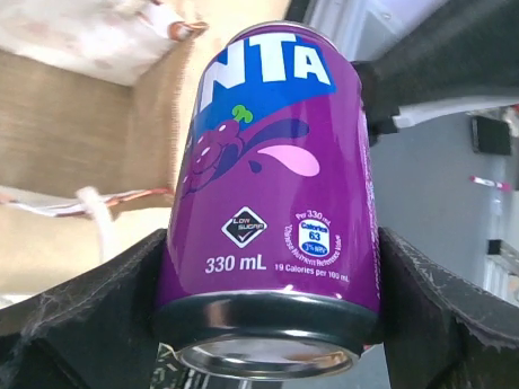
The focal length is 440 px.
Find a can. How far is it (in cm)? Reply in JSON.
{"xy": [269, 295], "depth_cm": 9.8}
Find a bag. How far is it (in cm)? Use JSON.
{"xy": [61, 59], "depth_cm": 37.8}
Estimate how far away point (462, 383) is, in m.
0.068
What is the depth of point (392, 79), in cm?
9.1
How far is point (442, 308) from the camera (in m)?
0.080
